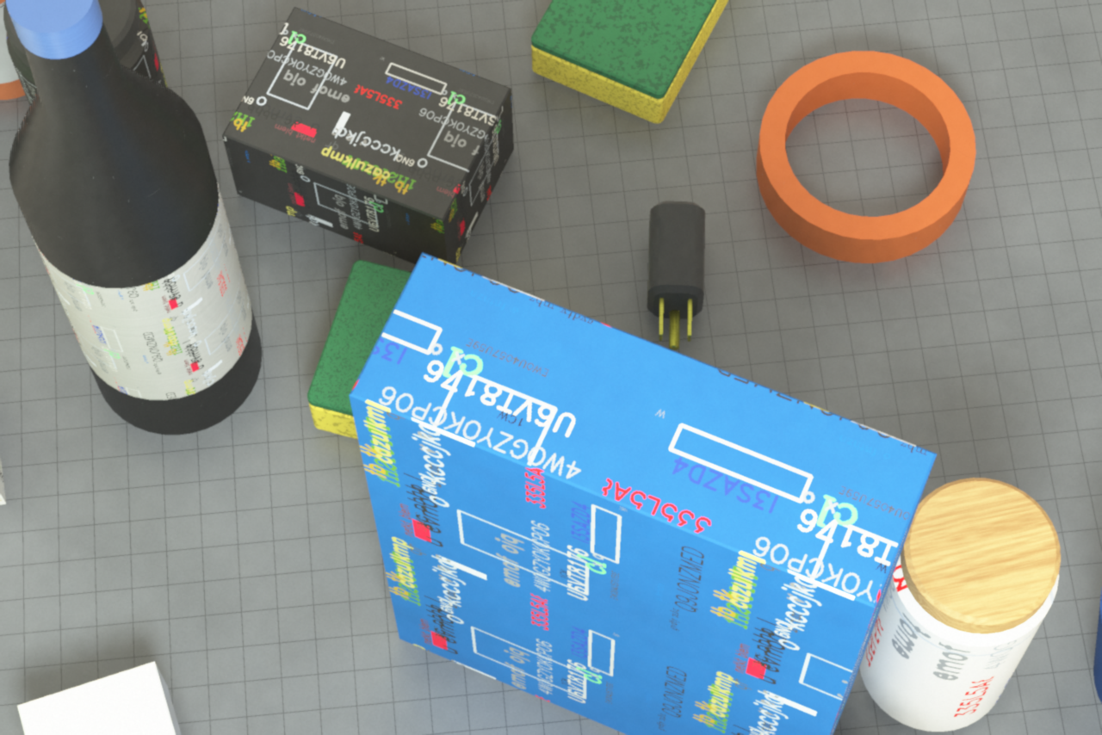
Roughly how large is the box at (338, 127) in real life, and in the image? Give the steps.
True size ≈ 12.1 cm
Edges: (246, 91), (493, 188)
Apparent size = √((493 - 246)² + (188 - 91)²) = 265 px
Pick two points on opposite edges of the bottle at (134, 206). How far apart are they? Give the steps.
True size ≈ 7.4 cm
Edges: (32, 235), (217, 183)
Apparent size = √((217 - 32)² + (235 - 183)²) = 192 px
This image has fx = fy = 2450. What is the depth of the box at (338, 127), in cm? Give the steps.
Depth = focal length · true size / apparent size = 2450 · 12.1 / 265 = 111.9 cm
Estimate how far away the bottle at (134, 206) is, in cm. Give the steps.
Depth = focal length · true size / apparent size = 2450 · 7.4 / 192 = 94.4 cm
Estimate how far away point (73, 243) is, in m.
0.93
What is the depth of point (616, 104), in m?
1.16
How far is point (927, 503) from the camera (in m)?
0.93
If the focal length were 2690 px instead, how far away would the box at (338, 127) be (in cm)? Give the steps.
Depth = focal length · true size / apparent size = 2690 · 12.1 / 265 = 122.8 cm
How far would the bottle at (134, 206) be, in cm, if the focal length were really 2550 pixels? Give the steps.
Depth = focal length · true size / apparent size = 2550 · 7.4 / 192 = 98.3 cm
